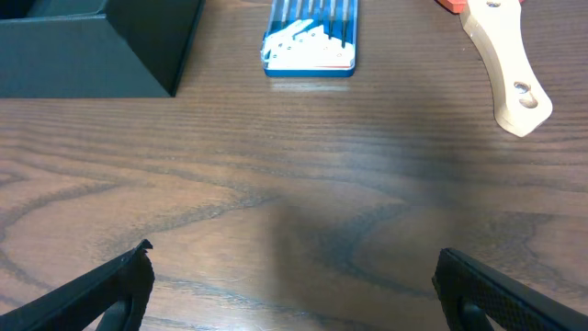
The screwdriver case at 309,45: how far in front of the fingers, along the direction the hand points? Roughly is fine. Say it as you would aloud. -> one hundred eighty millimetres
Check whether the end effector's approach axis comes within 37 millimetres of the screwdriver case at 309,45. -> no
